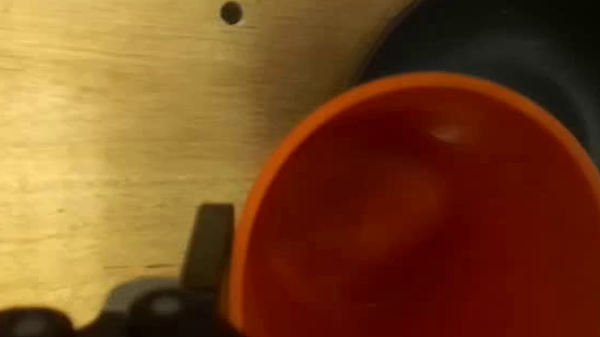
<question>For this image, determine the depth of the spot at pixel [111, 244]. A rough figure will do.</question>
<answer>Maybe 34 cm.</answer>
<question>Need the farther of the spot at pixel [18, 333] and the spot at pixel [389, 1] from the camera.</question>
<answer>The spot at pixel [389, 1] is the more distant one.</answer>
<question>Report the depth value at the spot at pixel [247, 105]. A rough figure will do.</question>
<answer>Depth: 34 cm.</answer>
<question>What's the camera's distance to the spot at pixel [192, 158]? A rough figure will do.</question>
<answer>Maybe 34 cm.</answer>
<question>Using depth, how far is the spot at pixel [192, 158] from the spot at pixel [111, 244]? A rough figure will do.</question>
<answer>Best guess: 5 cm.</answer>
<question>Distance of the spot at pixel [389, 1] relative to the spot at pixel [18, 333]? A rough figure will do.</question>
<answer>Close to 26 cm.</answer>
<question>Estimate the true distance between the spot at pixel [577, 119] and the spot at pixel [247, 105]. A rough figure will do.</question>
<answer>Just about 14 cm.</answer>
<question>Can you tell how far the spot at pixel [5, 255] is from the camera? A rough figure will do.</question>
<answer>That's 33 cm.</answer>
